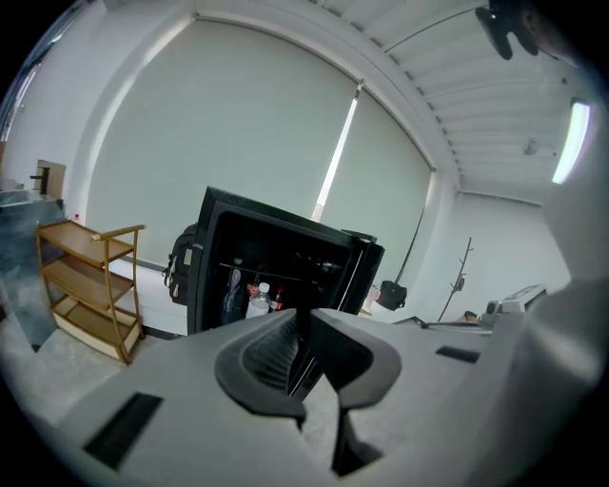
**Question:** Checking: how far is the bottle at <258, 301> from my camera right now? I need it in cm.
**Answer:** That's 40.8 cm.

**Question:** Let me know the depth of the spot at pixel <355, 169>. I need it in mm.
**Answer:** 1200 mm, roughly.

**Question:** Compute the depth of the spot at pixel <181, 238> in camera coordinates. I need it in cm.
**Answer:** The camera is 62.6 cm from the spot at pixel <181, 238>.

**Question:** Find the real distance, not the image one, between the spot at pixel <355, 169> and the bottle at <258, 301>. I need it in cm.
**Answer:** approx 131.3 cm

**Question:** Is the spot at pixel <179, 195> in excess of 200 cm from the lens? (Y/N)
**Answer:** N

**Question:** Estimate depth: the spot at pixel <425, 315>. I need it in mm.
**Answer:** 2115 mm.

